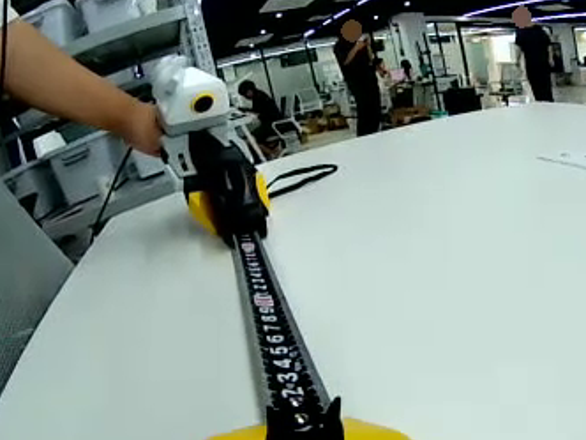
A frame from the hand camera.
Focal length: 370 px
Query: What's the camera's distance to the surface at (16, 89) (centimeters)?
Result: 35.8 cm.
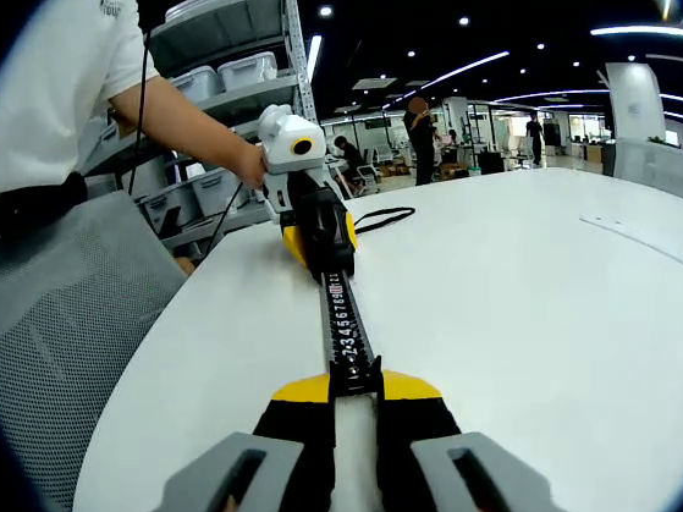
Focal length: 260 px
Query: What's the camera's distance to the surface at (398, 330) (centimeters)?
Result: 16.4 cm.
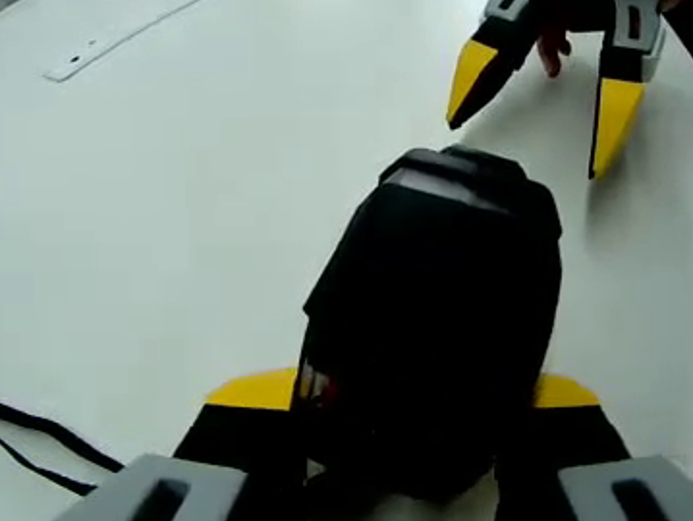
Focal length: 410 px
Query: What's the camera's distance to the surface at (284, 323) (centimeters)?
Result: 15.2 cm.
